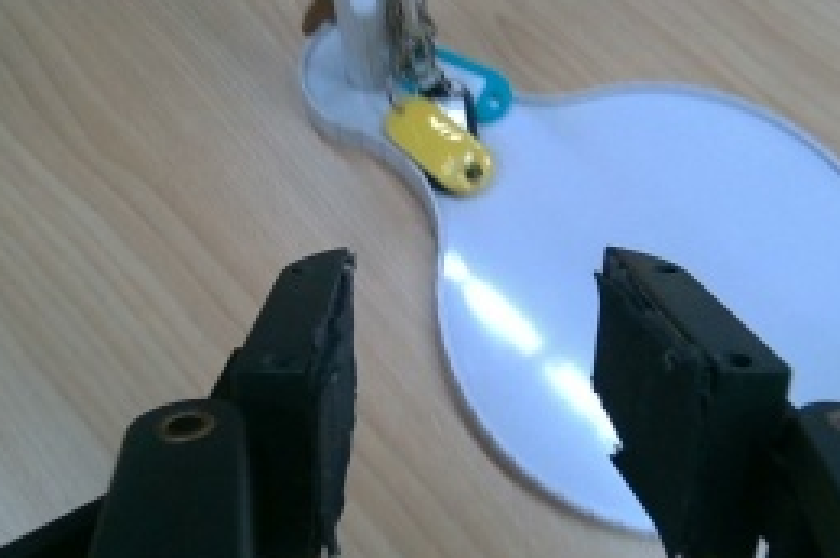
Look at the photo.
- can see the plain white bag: No.
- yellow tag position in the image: (439, 147)
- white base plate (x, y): (737, 231)
